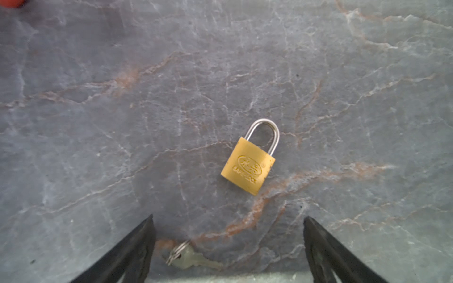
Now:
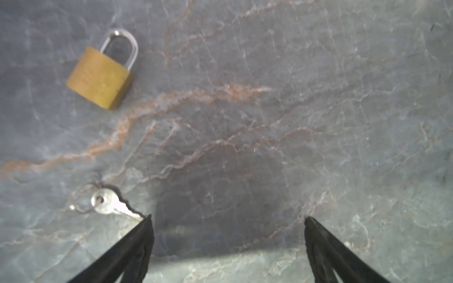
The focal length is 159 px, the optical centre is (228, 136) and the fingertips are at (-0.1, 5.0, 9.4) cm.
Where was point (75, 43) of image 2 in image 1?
[218, 128]
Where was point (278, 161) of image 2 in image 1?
[404, 240]
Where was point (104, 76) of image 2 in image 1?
[252, 164]
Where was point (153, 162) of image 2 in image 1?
[284, 242]
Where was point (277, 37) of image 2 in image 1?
[399, 115]
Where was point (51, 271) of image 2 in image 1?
out of view
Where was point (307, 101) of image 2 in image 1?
[431, 177]
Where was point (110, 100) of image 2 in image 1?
[257, 186]
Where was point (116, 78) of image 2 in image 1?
[262, 165]
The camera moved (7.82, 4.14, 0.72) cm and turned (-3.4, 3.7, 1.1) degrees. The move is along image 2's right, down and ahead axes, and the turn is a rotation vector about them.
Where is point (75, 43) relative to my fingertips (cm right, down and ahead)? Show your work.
In image 1: (218, 128)
Lens distortion: small
Corrected for the turn = (218, 128) rotated by (3.4, -3.7, -1.1) degrees = (207, 119)
Disparity in x = 207 − 75 = 132 px
Pixels from centre = 207 − 228 = -21 px
Depth = (focal length × move right − pixels from centre × move ahead) / disparity = (159 × 7.82 − (-21) × 0.72) / 132 = (1243.38 − (-15.12)) / 132 = 1258.5 / 132 = 9.5 cm
Right of the camera ≈ -9.3 cm
Down from the camera ≈ -5.2 cm
Offset = (right, down, depth) − fingertips = (-9.3, -5.2, 9.5) − (-0.1, 5.0, 9.4) = (-9.2, -10.2, 0.1) cm
Is that point where the fingertips would close? no
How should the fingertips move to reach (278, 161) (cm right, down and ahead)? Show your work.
In image 1: (404, 240)
Lens distortion: small
Corrected for the turn = (404, 240) rotated by (3.4, -3.7, -1.1) degrees = (379, 218)
Disparity in x = 379 − 278 = 101 px
Pixels from centre = 379 − 228 = 151 px
Depth = (focal length × move right − pixels from centre × move ahead) / disparity = (159 × 7.82 − 151 × 0.72) / 101 = (1243.38 − 108.72) / 101 = 1134.66 / 101 = 11.2 cm
Right of the camera ≈ 3.5 cm
Down from the camera ≈ 1.6 cm
Offset = (right, down, depth) − fingertips = (3.5, 1.6, 11.2) − (-0.1, 5.0, 9.4) = (3.6, -3.4, 1.8) cm
Is that point where the fingertips would close? no
